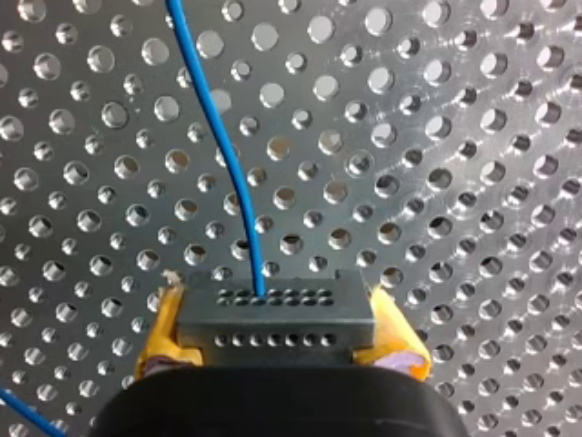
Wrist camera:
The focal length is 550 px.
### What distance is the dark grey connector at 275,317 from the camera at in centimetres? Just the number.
11.5

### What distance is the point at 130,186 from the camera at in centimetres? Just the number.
21.5

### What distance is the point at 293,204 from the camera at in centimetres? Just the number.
21.9

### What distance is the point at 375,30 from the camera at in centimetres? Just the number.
19.8

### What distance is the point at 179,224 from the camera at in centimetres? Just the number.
22.1

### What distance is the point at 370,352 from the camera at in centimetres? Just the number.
11.6

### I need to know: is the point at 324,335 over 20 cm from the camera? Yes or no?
No

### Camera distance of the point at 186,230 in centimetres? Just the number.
22.2

